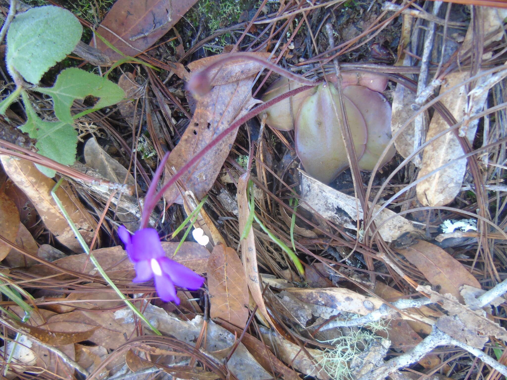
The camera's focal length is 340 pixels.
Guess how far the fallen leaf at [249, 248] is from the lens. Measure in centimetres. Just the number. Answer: 14.1
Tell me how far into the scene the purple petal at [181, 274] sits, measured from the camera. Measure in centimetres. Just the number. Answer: 12.3
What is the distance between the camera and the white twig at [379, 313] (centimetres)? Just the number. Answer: 14.6
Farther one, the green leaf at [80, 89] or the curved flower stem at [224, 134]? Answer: green leaf
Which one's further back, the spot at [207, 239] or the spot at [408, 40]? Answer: spot at [207, 239]
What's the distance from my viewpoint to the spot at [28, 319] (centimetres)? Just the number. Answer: 17.5
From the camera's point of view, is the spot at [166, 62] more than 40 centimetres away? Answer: Nope.
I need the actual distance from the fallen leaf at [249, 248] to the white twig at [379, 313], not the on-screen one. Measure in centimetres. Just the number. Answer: 6.3
